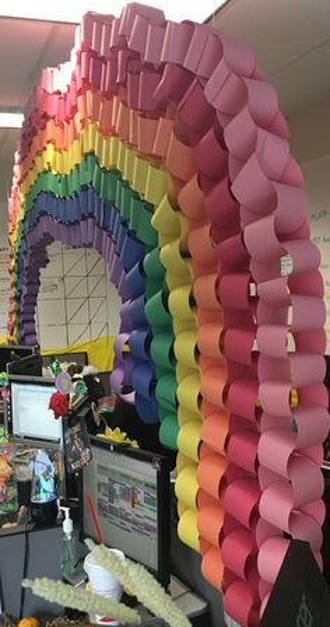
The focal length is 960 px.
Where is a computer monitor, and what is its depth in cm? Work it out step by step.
Pixel: (129, 503)
Edge pixels: (102, 438), (165, 587)
Span in the image = √((165 - 102)² + (587 - 438)²) = 162 px
True span ≈ 46.0 cm
Depth = focal length · true span / span in the image = 960 · 46.0 / 162 = 272.6 cm
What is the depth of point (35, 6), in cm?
408.9
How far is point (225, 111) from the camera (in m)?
2.311
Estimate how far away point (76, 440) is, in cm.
303.1
